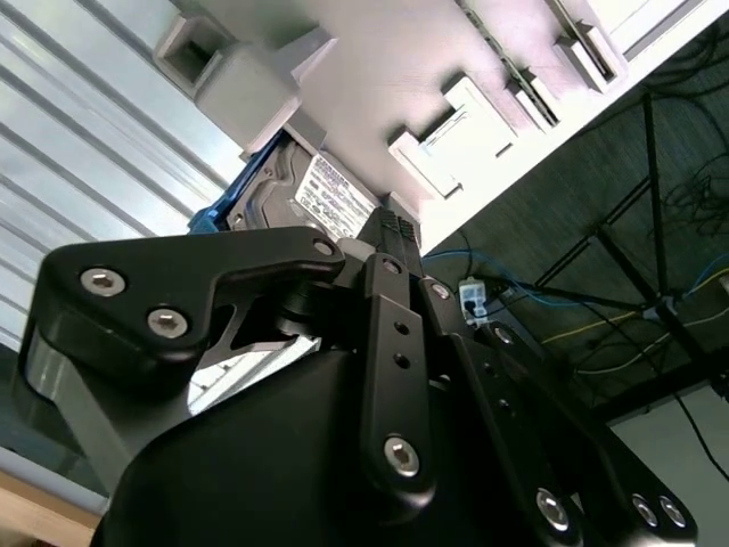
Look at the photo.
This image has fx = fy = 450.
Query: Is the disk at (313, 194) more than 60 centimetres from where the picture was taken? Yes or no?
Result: no
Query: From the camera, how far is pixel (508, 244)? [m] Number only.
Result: 1.238
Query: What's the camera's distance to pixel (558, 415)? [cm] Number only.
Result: 9.8
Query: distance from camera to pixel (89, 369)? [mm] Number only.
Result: 70
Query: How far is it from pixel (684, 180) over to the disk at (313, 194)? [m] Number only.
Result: 1.229
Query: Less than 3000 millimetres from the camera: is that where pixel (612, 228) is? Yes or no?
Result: yes
